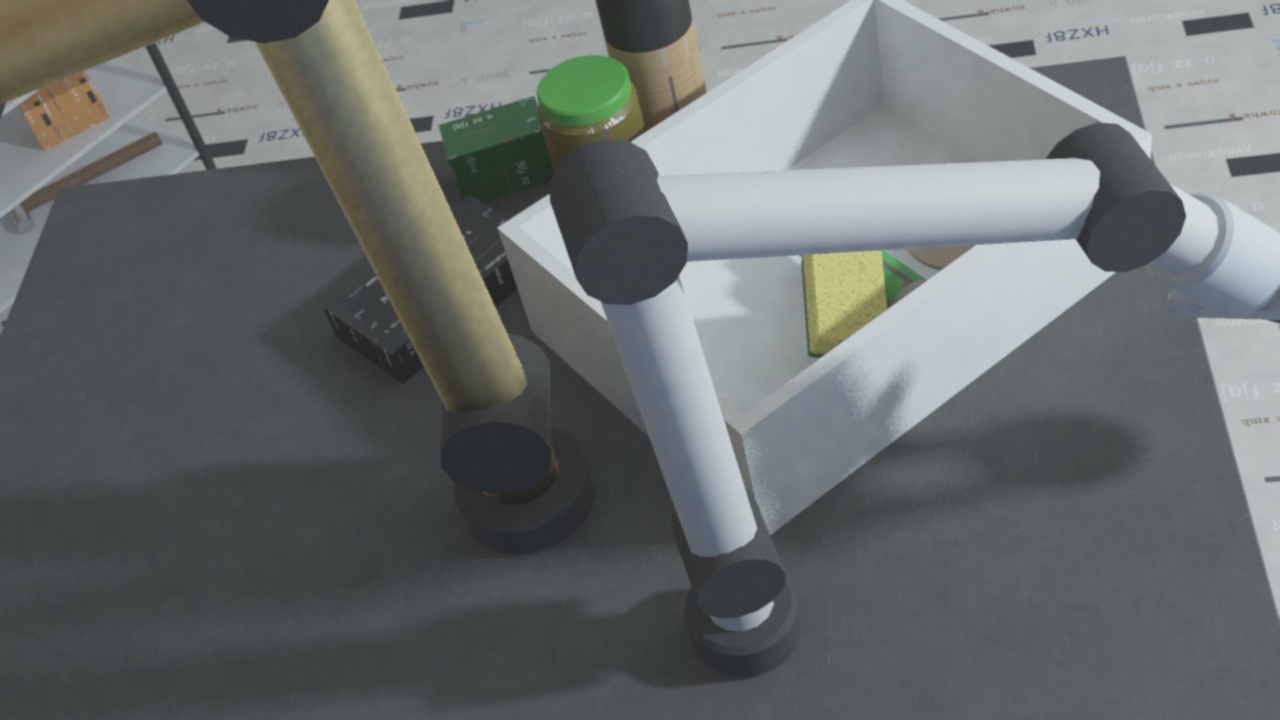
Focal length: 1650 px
### The sponge @ 840,297 closer than 0.8 metres to the lens? Write 1 for yes and 0 for no.
0

### delta depth the spot at pixel 1167,45 vs the box @ 497,150, in meters? Answer in a sentence.
Subtracting the depth of the box @ 497,150 from that of the spot at pixel 1167,45 gives 1.28 metres.

### how far away is the sponge @ 840,297 from the box @ 497,150
Use meters. Answer in a sentence.
The vector from the box @ 497,150 to the sponge @ 840,297 has a length of 0.39 metres.

### For the spot at pixel 714,75 and the spot at pixel 715,100, which is farther from the camera? Answer in a sentence.
Comparing the spot at pixel 714,75 with the spot at pixel 715,100, the object at greater depth is the spot at pixel 714,75.

